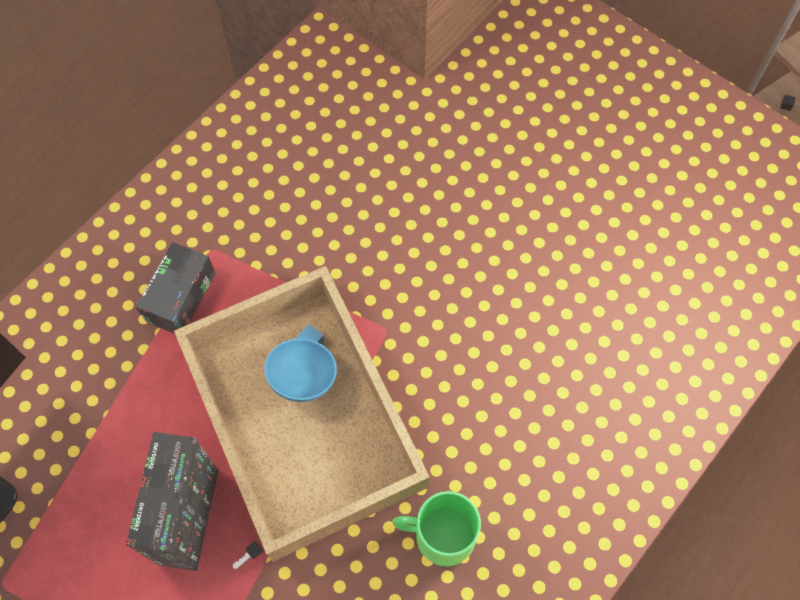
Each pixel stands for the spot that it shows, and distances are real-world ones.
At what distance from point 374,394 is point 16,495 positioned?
0.57 metres

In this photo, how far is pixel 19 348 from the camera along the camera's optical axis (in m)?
1.63

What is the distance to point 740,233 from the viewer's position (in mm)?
1703

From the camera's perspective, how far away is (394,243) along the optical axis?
5.572 ft

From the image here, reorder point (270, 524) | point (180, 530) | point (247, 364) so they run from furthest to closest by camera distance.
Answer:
point (247, 364) → point (270, 524) → point (180, 530)

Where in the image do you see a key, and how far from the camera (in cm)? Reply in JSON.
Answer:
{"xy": [250, 553], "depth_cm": 149.3}

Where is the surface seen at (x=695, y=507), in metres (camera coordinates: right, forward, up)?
(0.665, 2.233, -0.467)

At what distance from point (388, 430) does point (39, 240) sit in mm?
1338

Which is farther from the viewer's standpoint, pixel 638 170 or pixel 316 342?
pixel 638 170

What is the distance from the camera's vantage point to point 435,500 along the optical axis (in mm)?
1448

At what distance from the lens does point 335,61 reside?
1844mm

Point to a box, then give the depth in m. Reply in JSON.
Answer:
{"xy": [173, 502], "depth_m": 1.330}

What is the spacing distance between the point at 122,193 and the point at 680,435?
102.6 centimetres

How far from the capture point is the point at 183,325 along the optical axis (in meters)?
1.62

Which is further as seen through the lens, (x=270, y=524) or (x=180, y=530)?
(x=270, y=524)

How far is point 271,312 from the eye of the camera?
1626 mm

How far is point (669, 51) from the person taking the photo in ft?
6.07

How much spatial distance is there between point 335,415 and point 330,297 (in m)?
0.19

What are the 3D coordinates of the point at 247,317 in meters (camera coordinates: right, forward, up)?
(-0.246, 1.601, -0.028)
